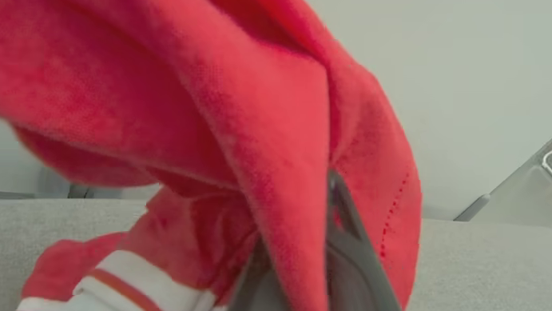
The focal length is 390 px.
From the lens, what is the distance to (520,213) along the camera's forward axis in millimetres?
1959

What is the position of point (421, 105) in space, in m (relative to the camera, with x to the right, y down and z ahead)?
(0.276, -0.093, 0.726)

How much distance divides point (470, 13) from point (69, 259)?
0.64m

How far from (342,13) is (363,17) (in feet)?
0.12

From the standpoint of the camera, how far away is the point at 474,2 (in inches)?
23.08

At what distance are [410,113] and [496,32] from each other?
7.86 inches

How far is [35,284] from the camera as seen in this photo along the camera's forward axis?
7.48 inches

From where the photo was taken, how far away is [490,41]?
65.9 cm

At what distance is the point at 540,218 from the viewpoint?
2.08 m

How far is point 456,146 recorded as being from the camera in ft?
2.83

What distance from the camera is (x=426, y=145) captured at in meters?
0.82

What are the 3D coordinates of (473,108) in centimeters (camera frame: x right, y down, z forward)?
(40.6, -9.6, 78.2)

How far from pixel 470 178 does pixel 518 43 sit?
407 mm

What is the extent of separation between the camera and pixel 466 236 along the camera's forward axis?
0.50 metres

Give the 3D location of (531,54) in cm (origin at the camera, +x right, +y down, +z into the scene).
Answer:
(49.1, -19.3, 71.7)

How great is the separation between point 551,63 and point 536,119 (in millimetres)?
181

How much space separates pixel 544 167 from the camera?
279.8 centimetres
